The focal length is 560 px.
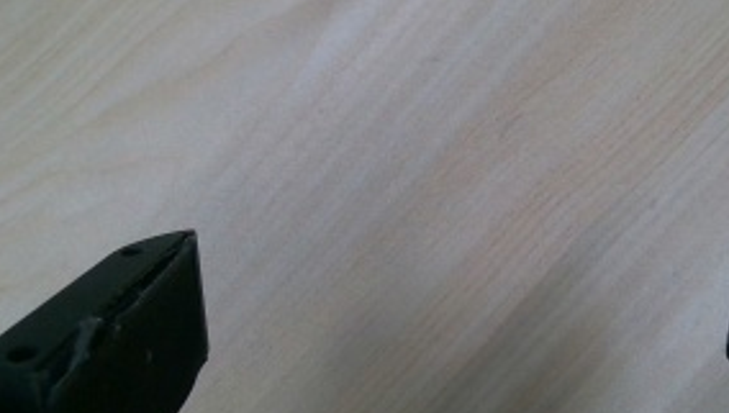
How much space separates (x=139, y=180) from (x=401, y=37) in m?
0.078

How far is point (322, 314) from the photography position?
5.39 inches

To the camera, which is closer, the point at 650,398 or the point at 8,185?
the point at 650,398

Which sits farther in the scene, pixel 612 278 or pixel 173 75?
pixel 173 75

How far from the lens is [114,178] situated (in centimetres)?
15.1

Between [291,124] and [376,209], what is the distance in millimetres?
32

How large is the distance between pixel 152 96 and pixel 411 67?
0.069 metres

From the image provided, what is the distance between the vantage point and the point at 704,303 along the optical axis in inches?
4.94

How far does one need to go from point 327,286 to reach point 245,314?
2.1 cm

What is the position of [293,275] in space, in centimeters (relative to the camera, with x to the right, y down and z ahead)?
(-1.7, 1.7, 14.0)

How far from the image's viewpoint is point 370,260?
0.452 feet

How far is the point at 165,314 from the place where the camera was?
80 millimetres

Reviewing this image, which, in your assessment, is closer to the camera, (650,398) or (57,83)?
(650,398)

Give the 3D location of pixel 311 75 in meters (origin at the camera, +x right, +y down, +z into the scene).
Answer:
(-0.013, -0.034, 0.149)

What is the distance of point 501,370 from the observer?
0.422 feet

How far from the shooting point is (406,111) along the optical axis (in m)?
0.144

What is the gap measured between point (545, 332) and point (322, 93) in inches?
3.25

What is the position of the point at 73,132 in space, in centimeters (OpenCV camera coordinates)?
(-7.6, -1.9, 15.5)

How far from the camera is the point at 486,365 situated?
12.9 centimetres

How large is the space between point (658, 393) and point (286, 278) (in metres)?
0.093

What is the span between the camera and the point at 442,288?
134 mm
